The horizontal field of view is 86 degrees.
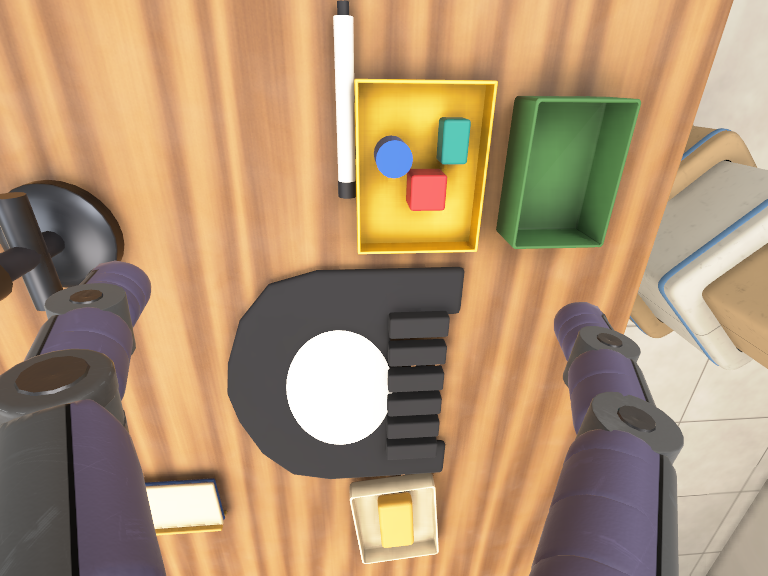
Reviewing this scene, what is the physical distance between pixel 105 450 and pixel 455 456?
0.578 metres

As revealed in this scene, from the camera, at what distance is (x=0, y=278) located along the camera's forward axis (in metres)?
0.301

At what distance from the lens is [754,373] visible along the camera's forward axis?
1.670 meters

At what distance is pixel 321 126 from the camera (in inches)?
14.67

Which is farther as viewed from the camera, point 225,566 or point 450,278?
point 225,566

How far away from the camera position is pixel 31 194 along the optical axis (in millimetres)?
360

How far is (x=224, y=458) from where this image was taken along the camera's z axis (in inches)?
21.59

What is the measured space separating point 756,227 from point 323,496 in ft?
2.494

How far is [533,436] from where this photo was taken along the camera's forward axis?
0.578 m

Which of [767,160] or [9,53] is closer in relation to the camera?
[9,53]

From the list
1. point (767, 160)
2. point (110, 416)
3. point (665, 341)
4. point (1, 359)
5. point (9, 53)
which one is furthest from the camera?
point (665, 341)

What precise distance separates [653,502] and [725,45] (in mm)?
1521

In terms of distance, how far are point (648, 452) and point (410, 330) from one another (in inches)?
14.63

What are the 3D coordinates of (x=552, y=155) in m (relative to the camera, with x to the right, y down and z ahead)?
(0.163, -0.128, 0.399)

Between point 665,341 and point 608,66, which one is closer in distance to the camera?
point 608,66

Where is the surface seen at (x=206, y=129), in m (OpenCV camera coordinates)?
(-0.158, -0.141, 0.366)

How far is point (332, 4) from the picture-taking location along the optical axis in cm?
33.2

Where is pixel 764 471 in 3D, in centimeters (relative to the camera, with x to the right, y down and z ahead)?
(182.1, 87.8, 197.0)

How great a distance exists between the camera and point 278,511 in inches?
23.84

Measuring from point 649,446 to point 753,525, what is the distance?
9.634 ft

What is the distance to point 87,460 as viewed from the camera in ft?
0.205

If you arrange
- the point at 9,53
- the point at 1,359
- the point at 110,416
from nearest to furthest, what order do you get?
the point at 110,416 → the point at 9,53 → the point at 1,359

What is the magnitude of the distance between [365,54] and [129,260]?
0.302 m
